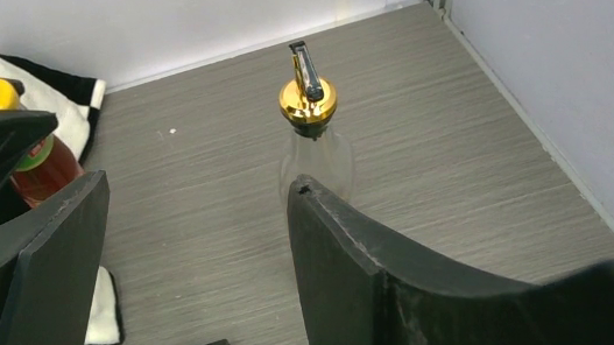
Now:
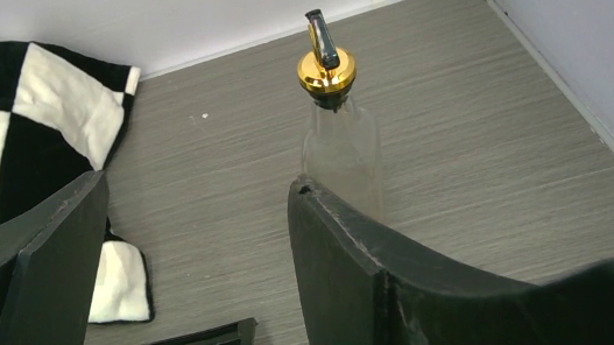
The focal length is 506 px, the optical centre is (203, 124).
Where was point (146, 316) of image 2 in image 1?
[116, 339]
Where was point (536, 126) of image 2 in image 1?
[493, 144]
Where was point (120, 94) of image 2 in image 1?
[85, 108]
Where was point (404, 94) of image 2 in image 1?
[369, 112]
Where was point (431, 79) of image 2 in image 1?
[394, 97]
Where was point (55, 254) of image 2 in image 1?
on the gripper
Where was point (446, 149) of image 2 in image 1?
[410, 167]
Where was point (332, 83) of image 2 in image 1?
[314, 114]
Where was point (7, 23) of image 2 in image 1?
out of view
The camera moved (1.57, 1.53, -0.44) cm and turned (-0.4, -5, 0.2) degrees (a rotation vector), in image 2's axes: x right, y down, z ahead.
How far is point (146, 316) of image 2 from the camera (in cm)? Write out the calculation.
Match in image 1: (116, 339)
Lens distortion: small
Corrected for the turn = (116, 339) rotated by (0.4, 5, -0.2) degrees = (162, 333)
Disparity in y = 333 - 316 = 17 px
Pixels from centre = 333 - 124 = 209 px
Depth = (focal length × move down - pixels from centre × move ahead) / disparity = (506 × 1.53 - 209 × (-0.44)) / 17 = (774.18 - (-91.96)) / 17 = 866.14 / 17 = 50.9 cm
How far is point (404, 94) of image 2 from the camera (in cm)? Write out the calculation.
Match in image 1: (369, 112)
Lens distortion: small
Corrected for the turn = (369, 112) rotated by (0.4, 5, -0.2) degrees = (419, 107)
Disparity in x = 419 - 404 = 15 px
Pixels from centre = 419 - 203 = 216 px
Depth = (focal length × move right - pixels from centre × move ahead) / disparity = (506 × 1.57 - 216 × (-0.44)) / 15 = (794.42 - (-95.04)) / 15 = 889.46 / 15 = 59.3 cm
